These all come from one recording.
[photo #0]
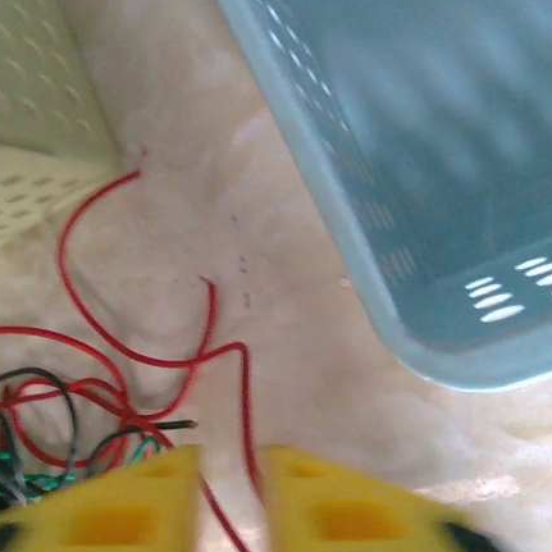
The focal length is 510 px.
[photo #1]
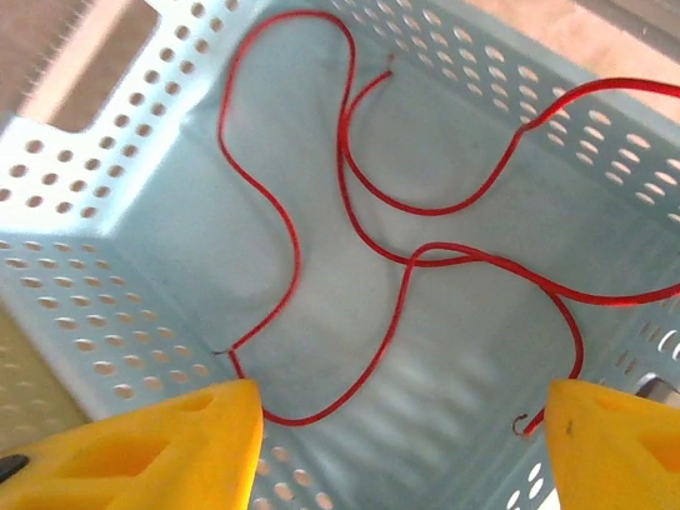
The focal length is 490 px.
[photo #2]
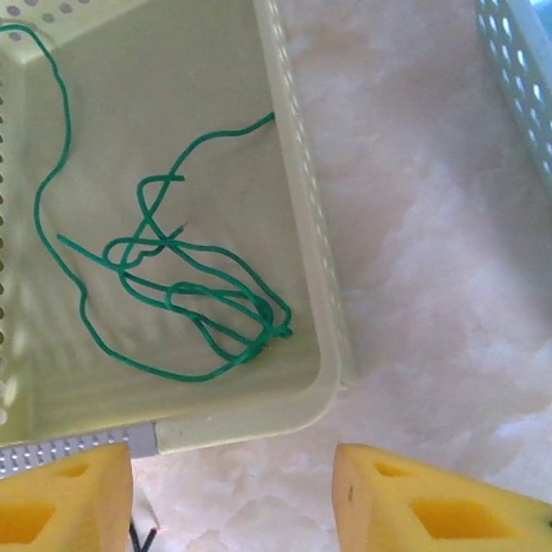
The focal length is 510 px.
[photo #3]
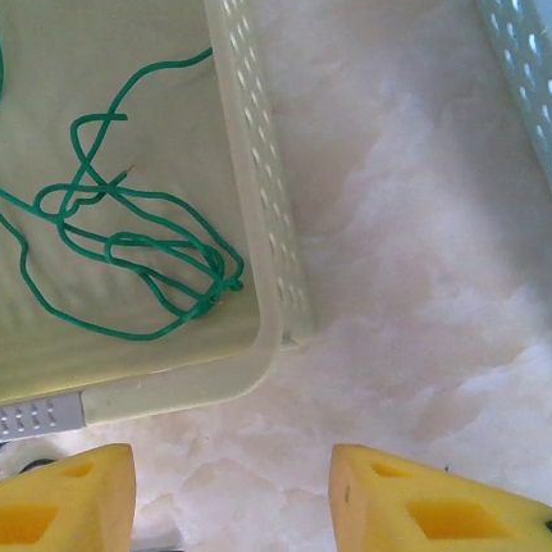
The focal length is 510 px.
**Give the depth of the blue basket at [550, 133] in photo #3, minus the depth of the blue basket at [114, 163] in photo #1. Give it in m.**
-0.127 m

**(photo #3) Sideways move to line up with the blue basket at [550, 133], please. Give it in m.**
right: 0.098 m

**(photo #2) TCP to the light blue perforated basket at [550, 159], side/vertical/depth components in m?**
right: 0.118 m, up: 0.032 m, forward: 0.115 m

